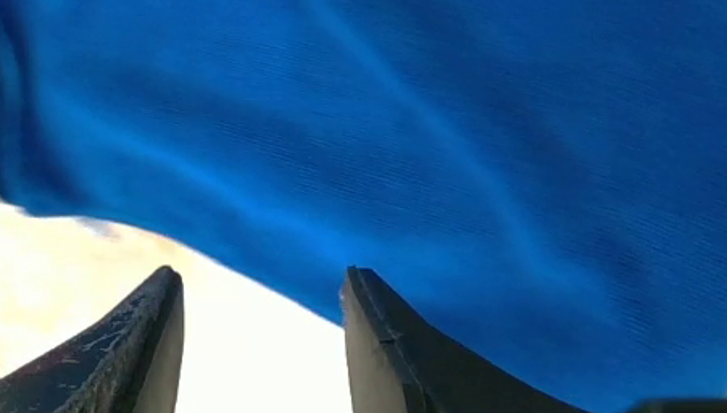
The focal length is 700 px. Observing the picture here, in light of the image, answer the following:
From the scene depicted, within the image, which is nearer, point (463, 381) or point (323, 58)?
point (463, 381)

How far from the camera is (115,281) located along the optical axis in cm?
32.6

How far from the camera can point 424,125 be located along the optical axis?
0.683ft

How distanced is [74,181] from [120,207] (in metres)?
0.025

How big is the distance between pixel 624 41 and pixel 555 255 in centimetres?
6.3

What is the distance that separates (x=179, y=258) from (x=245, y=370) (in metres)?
0.057

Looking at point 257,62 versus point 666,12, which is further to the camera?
point 257,62

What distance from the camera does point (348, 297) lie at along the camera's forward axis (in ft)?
0.439

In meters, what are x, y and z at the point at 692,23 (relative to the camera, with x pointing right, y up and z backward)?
(0.075, 0.042, -0.168)

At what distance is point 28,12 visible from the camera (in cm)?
26.3

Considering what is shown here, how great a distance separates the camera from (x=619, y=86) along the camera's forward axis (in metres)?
0.181

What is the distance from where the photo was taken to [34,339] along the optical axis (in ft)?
1.272

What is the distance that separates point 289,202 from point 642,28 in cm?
11.9

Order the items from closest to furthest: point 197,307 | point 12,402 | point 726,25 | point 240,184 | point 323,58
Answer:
point 12,402 → point 726,25 → point 323,58 → point 240,184 → point 197,307

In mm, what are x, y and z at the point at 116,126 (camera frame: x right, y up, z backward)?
(-95, 31, -258)

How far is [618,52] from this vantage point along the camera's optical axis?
0.583 feet

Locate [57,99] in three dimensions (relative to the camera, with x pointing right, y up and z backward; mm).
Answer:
(-124, 43, -269)

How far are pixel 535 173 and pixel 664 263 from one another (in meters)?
0.040

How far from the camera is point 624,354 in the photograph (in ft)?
0.675

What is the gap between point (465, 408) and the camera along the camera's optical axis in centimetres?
7.6

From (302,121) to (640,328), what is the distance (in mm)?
118

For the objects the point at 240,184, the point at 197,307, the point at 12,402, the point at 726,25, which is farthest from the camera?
the point at 197,307

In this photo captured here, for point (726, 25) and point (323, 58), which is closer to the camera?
point (726, 25)
